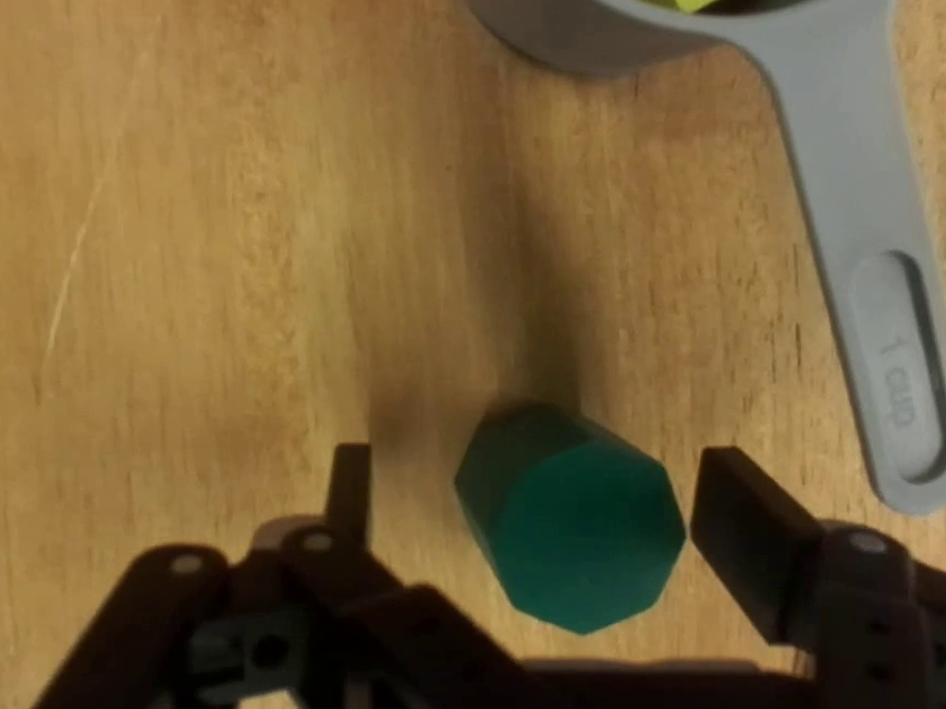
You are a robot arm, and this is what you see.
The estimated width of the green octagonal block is 2.0 inches.
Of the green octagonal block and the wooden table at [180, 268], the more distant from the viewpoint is the wooden table.
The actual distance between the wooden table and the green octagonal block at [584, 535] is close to 4.0 inches.
